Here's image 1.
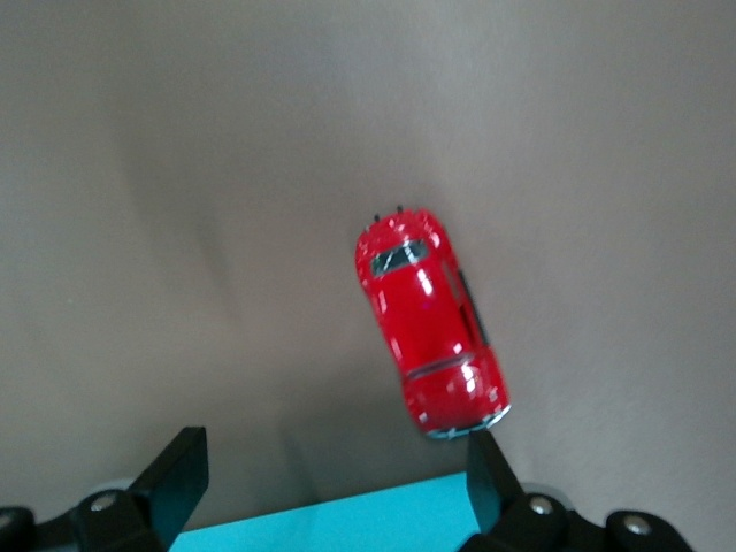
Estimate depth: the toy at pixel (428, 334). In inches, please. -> Somewhere near 7.2 in.
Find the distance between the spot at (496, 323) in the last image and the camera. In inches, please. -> The spot at (496, 323) in the last image sits about 7.9 in away.
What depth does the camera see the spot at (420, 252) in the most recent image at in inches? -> Depth: 7.3 in.
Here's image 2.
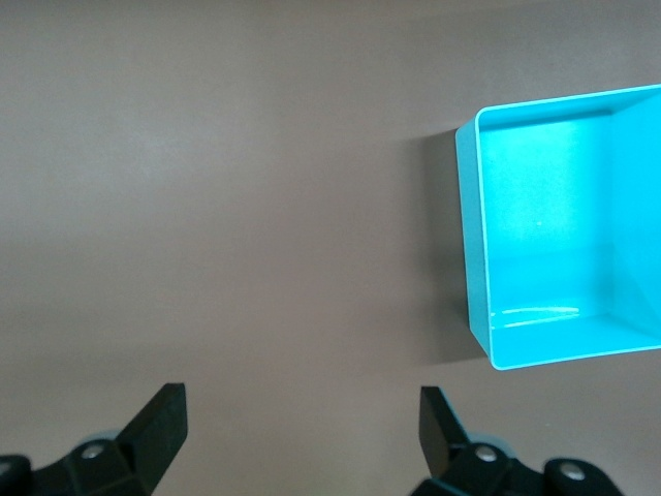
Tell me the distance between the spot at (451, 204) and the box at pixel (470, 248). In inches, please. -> Roughly 2.7 in in a straight line.
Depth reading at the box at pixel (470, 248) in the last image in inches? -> Roughly 21.3 in from the viewpoint.
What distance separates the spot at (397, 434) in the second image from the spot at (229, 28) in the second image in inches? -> Best guess: 24.7 in.
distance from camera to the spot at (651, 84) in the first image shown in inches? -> 7.4 in from the camera.
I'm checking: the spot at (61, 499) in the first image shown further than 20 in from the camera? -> No
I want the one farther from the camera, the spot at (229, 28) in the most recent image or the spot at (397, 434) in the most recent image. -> That's the spot at (397, 434) in the most recent image.
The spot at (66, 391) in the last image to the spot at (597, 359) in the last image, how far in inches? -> About 31.7 in, straight-line.
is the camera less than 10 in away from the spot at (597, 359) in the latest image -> No
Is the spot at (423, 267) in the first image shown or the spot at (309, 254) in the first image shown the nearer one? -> Going with the spot at (423, 267) in the first image shown.
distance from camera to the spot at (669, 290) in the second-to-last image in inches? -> Roughly 7.6 in from the viewpoint.
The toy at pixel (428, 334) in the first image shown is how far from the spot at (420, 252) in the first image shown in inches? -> 1.3 in
